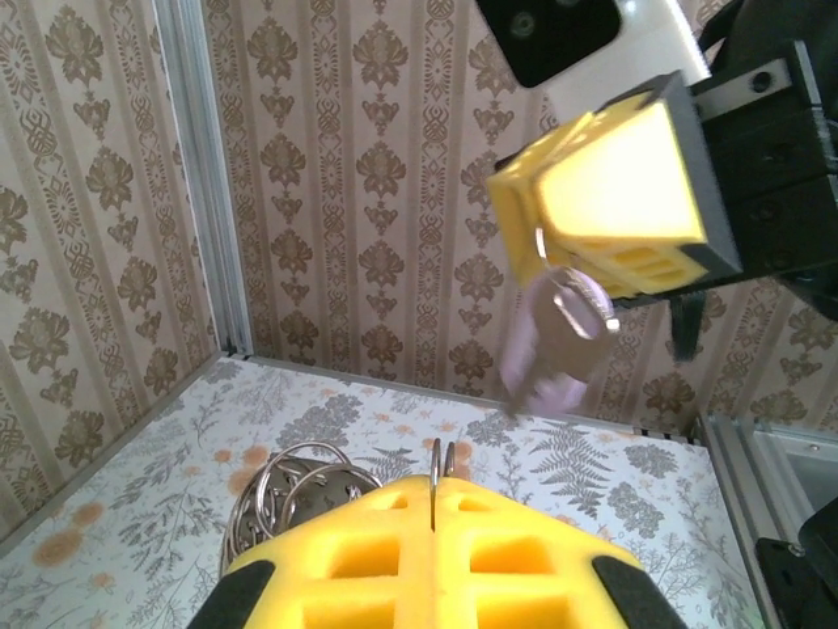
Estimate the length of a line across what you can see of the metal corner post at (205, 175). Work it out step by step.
True size ≈ 5.7 cm
Edge pixels: (186, 179), (227, 172)
Size in pixels = √((227 − 186)² + (179 − 172)²) = 42 px
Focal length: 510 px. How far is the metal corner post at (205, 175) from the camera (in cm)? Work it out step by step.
Depth = focal length × true size ÷ size in pixels = 510 × 5.7 ÷ 42 = 69.2 cm
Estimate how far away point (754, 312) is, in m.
0.627
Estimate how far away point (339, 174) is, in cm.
68.6
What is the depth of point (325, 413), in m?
0.685
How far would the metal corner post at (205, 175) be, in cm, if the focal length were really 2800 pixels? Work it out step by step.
Depth = focal length × true size ÷ size in pixels = 2800 × 5.7 ÷ 42 = 380.0 cm
